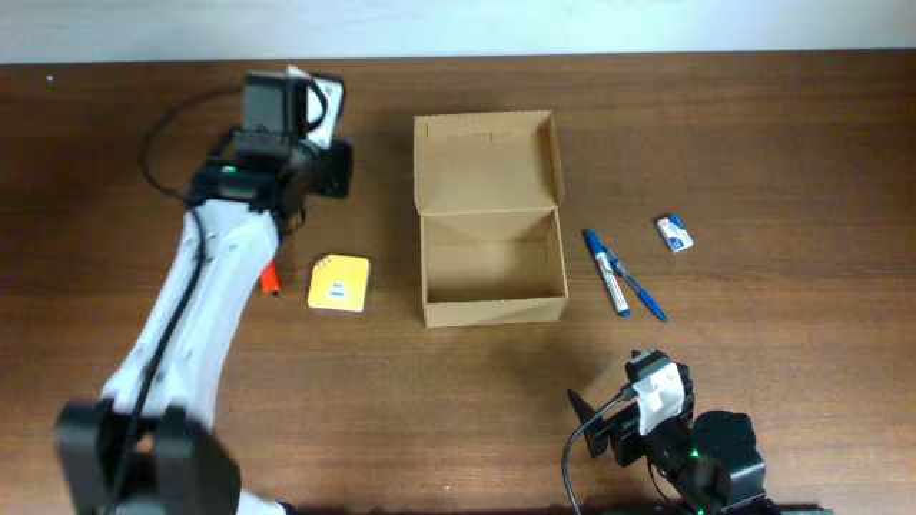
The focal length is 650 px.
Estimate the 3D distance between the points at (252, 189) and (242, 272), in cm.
7.3
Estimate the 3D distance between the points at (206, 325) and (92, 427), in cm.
9.4
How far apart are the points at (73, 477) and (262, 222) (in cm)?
21.9
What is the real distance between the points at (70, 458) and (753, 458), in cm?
54.0
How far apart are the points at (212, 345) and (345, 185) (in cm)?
29.6
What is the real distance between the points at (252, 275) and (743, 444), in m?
0.458
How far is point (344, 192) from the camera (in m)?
0.724
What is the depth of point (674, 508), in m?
0.702
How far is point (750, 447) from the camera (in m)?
0.591
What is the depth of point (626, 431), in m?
0.698
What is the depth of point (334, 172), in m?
0.718
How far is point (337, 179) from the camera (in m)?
0.720
